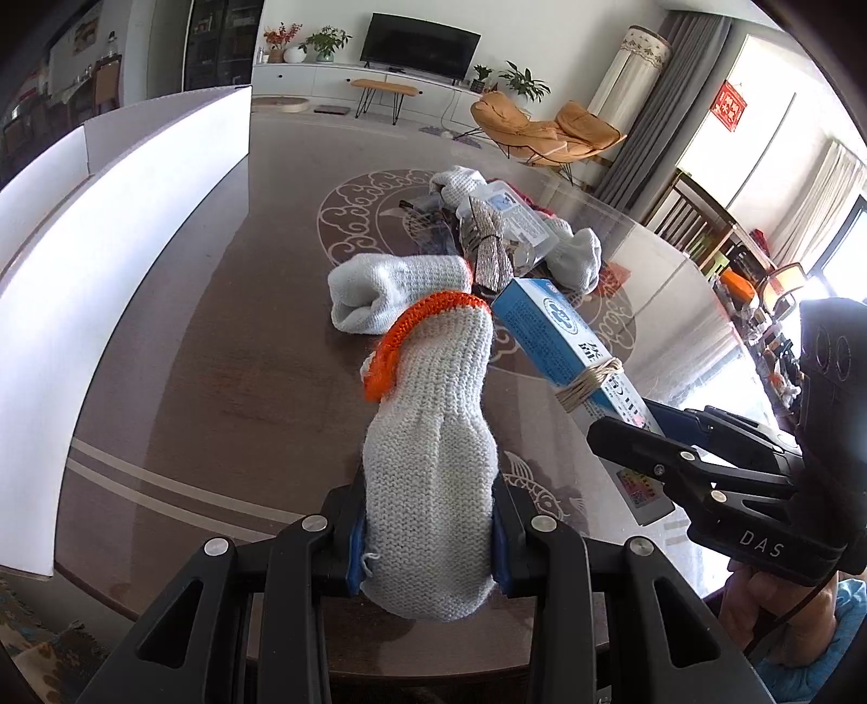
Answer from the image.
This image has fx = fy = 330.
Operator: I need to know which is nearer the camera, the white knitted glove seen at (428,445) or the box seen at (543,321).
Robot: The white knitted glove.
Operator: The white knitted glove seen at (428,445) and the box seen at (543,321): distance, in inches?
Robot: 4.1 inches.
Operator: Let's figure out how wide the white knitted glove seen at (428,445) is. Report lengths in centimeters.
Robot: 4.2 centimeters.
